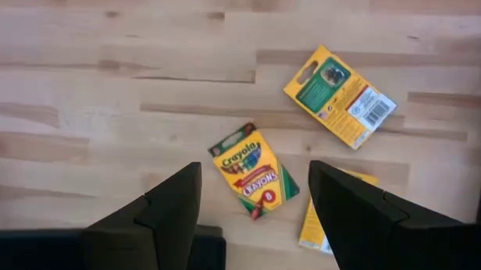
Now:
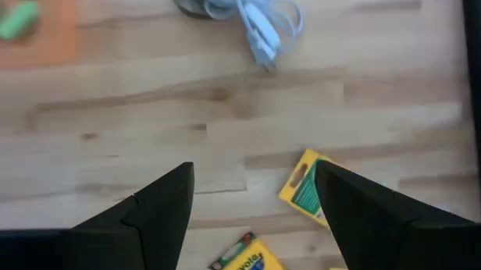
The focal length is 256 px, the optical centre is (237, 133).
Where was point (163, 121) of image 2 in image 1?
[182, 5]
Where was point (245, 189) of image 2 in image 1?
[253, 81]
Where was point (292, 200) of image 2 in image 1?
[297, 97]
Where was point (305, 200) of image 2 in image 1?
[310, 97]
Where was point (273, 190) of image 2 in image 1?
[280, 84]
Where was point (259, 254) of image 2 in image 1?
[257, 143]
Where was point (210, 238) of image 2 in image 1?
[213, 125]
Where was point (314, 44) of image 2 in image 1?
out of view
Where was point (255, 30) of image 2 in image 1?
out of view
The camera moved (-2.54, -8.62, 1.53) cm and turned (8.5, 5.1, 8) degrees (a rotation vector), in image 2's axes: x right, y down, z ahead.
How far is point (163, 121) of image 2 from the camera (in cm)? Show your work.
Match in image 1: (182, 5)
Lens distortion: small
Corrected for the turn = (182, 5) rotated by (-8.5, -5.1, -8) degrees = (147, 57)
Parallax in y = 57 - 121 = -64 px
Pixels from centre = 57 - 133 = -76 px
Depth = (focal length × move down - pixels from centre × move ahead) / parallax = (256 × (-8.62) - (-76) × 1.53) / (-64) = (-2206.72 - (-116.28)) / (-64) = -2090.44 / (-64) = 32.7 cm
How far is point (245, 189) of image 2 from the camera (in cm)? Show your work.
Match in image 1: (253, 81)
Lens distortion: small
Corrected for the turn = (253, 81) rotated by (-8.5, -5.1, -8) degrees = (226, 119)
Parallax in y = 119 - 189 = -70 px
Pixels from centre = 119 - 133 = -14 px
Depth = (focal length × move down - pixels from centre × move ahead) / parallax = (256 × (-8.62) - (-14) × 1.53) / (-70) = (-2206.72 - (-21.42)) / (-70) = -2185.3 / (-70) = 31.2 cm
